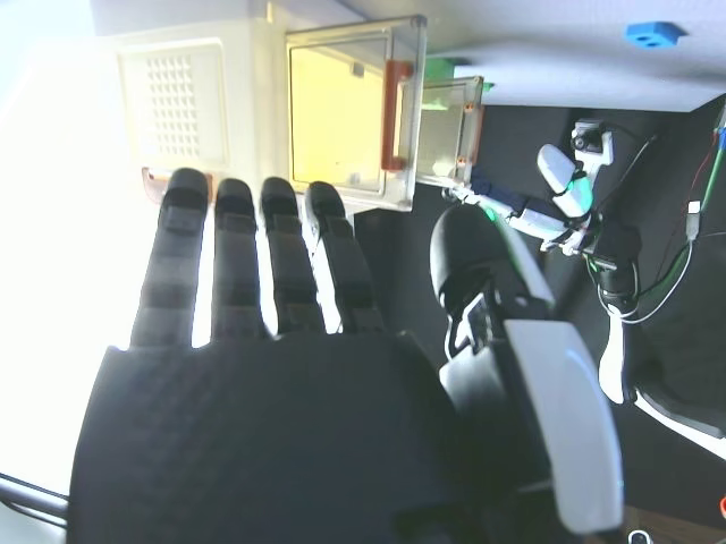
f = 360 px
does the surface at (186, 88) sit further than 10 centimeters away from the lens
Yes
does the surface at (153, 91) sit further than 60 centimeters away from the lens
No
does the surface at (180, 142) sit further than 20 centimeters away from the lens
Yes
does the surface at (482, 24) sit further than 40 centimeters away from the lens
No
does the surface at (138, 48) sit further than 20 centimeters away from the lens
Yes
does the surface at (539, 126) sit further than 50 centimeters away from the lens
Yes
